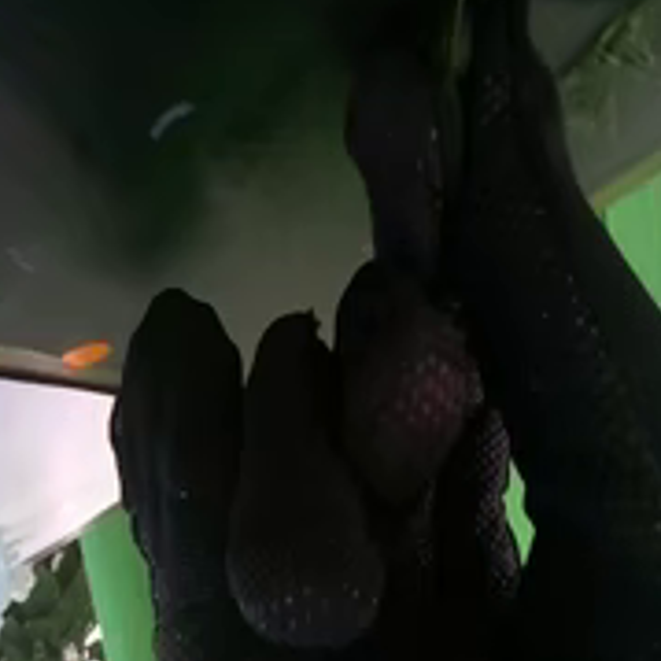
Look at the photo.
what is distance of point (64,570) to the camera
=> 2.63 meters
Point (131,655) is it farther from camera than point (83,648)? Yes or no?
=> No
Which is the more faraway one, point (648,208) or point (75,607)?
=> Point (75,607)
What is the direct line distance between point (83,648) and point (131,655)?
=> 1.81 meters
